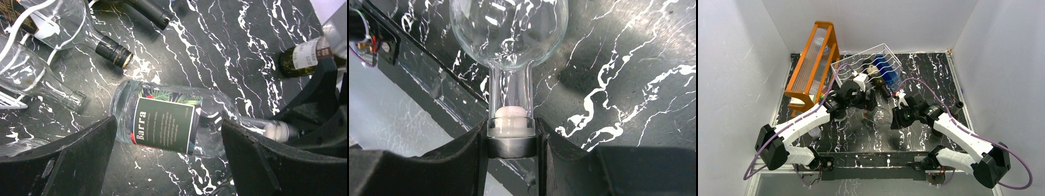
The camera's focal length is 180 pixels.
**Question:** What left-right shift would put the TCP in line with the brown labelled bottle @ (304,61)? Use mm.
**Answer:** right 282 millimetres

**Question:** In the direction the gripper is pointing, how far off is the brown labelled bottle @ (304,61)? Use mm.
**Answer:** 211 millimetres

